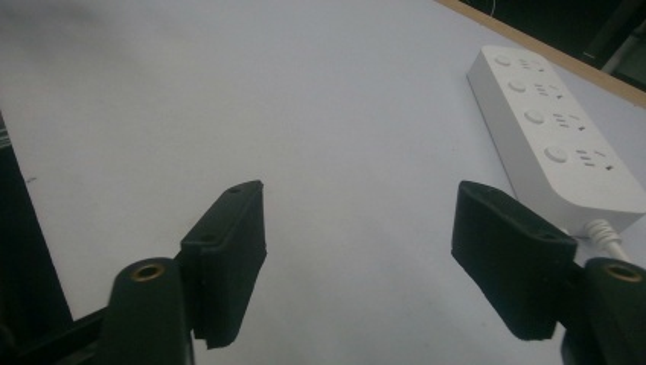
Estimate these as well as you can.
Input: Guess how far the spot at (x=201, y=253) is from the lens. Measure in m.
Output: 0.068 metres
Input: what is distance of the power strip seen at (x=552, y=130) to the camera
Measure in m.
Output: 0.246 metres
Input: For the log: distance between the spot at (x=302, y=294) and the spot at (x=247, y=189) in m?
Output: 0.098 metres
